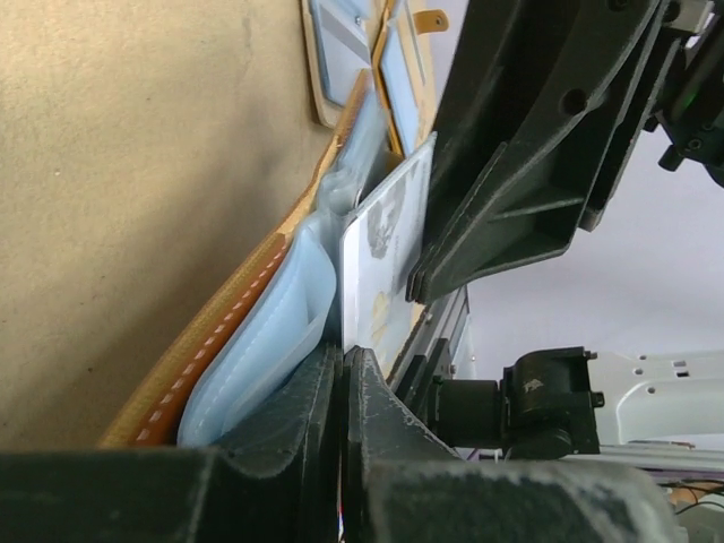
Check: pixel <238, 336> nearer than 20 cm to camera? yes
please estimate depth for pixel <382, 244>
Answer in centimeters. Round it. Maybe 14 cm.
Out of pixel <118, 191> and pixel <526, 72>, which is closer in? pixel <118, 191>
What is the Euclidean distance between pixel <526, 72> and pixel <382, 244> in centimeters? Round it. Straight line: 9 cm.
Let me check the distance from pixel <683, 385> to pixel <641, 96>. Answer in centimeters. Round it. 28 cm or so.
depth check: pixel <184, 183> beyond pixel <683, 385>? no
